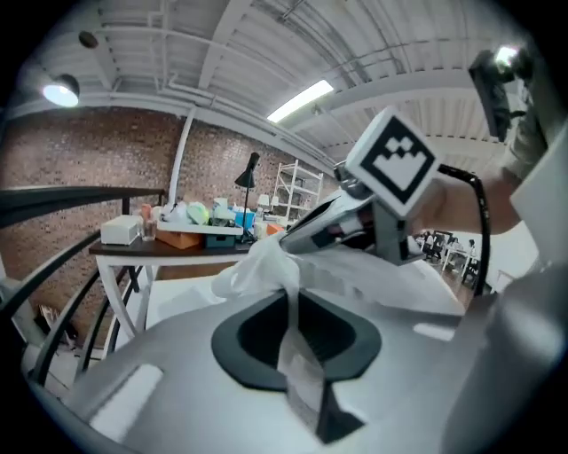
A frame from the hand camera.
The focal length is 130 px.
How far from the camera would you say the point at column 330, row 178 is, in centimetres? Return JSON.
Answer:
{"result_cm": 453}
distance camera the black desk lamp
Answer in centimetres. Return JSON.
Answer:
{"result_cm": 72}
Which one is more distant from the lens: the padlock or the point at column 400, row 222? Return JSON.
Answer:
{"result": null}
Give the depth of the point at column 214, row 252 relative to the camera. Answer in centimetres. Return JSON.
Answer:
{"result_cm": 56}
